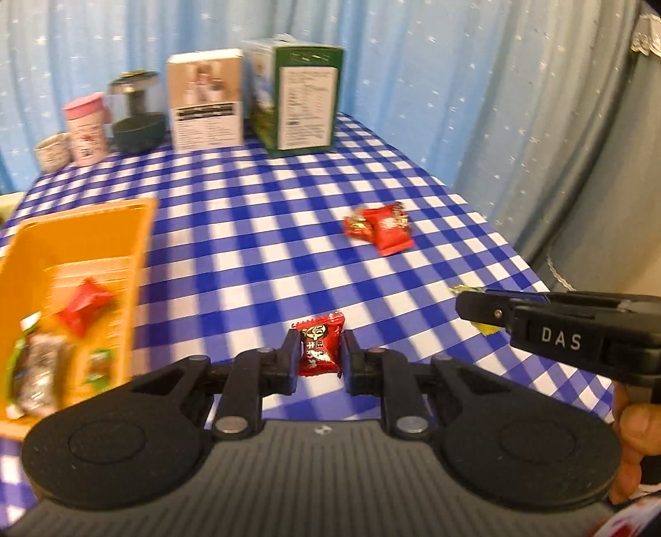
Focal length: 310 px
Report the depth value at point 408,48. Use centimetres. about 69.0 cm
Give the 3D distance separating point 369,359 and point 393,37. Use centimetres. about 87.4 cm
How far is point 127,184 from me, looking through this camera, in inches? about 17.4 in
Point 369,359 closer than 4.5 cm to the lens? no
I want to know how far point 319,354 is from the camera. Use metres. about 0.136 m
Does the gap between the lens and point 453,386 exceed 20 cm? no
